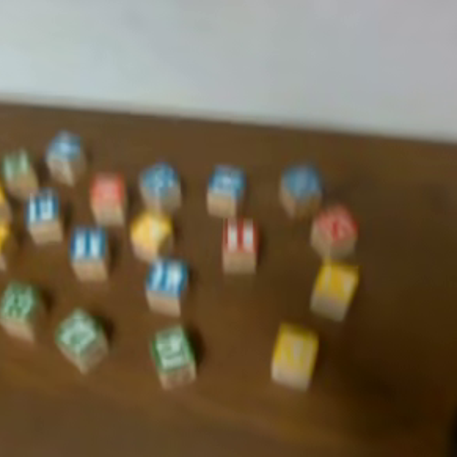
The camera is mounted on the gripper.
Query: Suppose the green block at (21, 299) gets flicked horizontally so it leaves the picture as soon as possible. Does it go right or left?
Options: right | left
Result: left
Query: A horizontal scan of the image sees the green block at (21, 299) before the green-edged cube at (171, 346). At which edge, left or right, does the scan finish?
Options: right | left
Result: right
